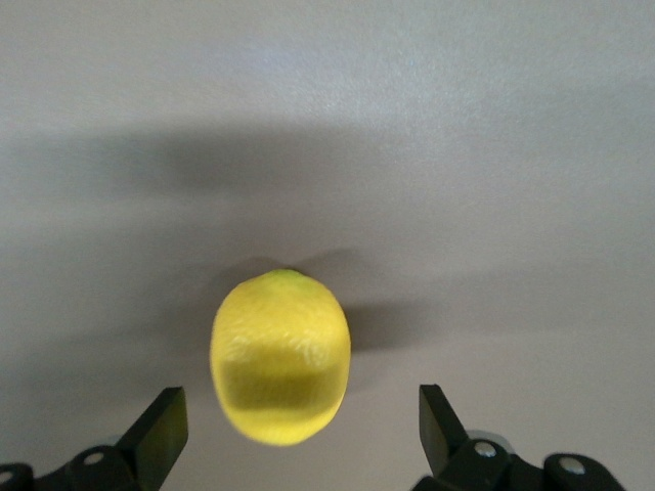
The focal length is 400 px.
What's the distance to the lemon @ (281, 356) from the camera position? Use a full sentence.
Seen from the camera, the lemon @ (281, 356) lies at a depth of 14.9 cm.

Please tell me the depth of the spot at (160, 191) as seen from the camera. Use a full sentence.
In camera coordinates, the spot at (160, 191) has a depth of 18.2 cm.

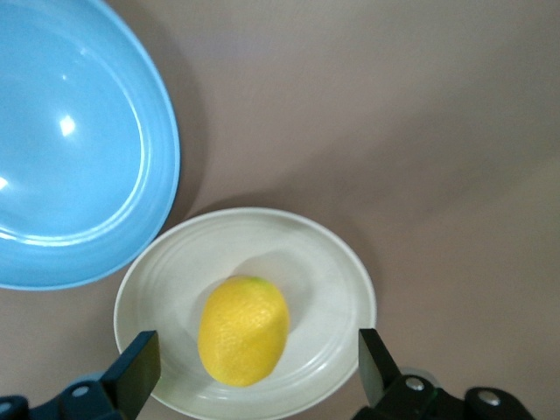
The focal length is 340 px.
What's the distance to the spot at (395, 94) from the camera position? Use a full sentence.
Seen from the camera, the spot at (395, 94) lies at a depth of 23.4 cm.

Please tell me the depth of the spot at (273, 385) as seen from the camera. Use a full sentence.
In camera coordinates, the spot at (273, 385) has a depth of 28.7 cm.

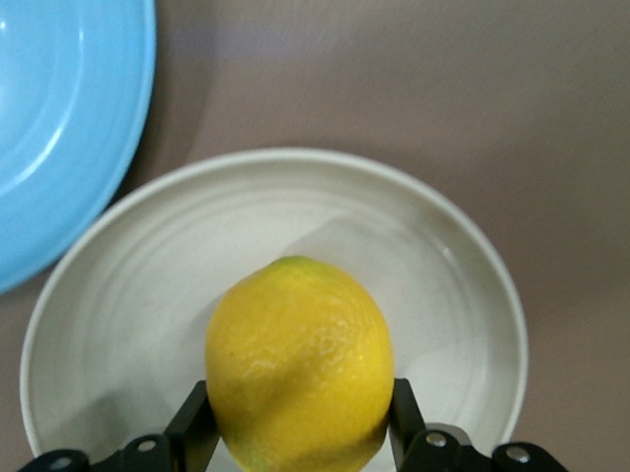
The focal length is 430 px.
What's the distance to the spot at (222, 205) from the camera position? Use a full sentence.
Seen from the camera, the spot at (222, 205) lies at a depth of 14.5 cm.

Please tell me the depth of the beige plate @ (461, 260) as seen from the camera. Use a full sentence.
In camera coordinates, the beige plate @ (461, 260) has a depth of 15.7 cm.

